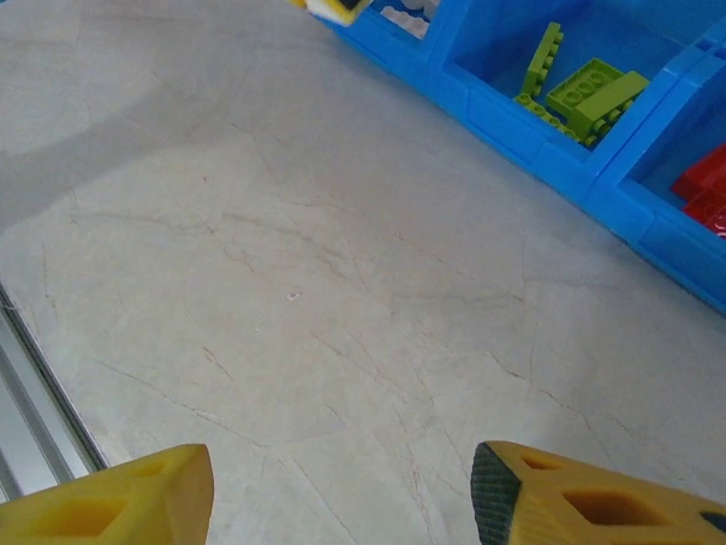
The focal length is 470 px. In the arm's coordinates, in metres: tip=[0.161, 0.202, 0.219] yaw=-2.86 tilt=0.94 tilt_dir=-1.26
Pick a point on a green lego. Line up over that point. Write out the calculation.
Green lego: pixel (596, 72)
Where the gripper would land: (357, 514)
Offset right in the image: about 0.209 m
Offset up in the image: about 0.331 m
Image right, in the arm's axes = (cos(yaw), sin(yaw)) = (cos(-2.86), sin(-2.86)) = (-0.961, -0.278)
Image up, in the arm's axes = (-sin(yaw), cos(yaw)) = (0.278, -0.961)
Move = offset right * image right + offset up * image up = 0.209 * (-0.961, -0.278) + 0.331 * (0.278, -0.961) = (-0.109, -0.376) m
Target = tip + move = (0.161, 0.202) + (-0.109, -0.376) = (0.052, -0.174) m
Length of the move = sqrt((-0.109)^2 + (-0.376)^2) = 0.391 m
Already lined up (within 0.02 m)? 0.391 >= 0.02, so no
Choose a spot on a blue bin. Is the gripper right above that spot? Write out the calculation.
Blue bin: pixel (468, 65)
Where the gripper would land: (357, 514)
Offset right in the image: about 0.097 m
Offset up in the image: about 0.321 m
Image right, in the arm's axes = (cos(yaw), sin(yaw)) = (cos(-2.86), sin(-2.86)) = (-0.961, -0.278)
Image up, in the arm's axes = (-sin(yaw), cos(yaw)) = (0.278, -0.961)
Move = offset right * image right + offset up * image up = 0.097 * (-0.961, -0.278) + 0.321 * (0.278, -0.961) = (-0.004, -0.335) m
Target = tip + move = (0.161, 0.202) + (-0.004, -0.335) = (0.157, -0.133) m
Length of the move = sqrt((-0.004)^2 + (-0.335)^2) = 0.335 m
Lined up (within 0.02 m)? 0.335 >= 0.02, so no
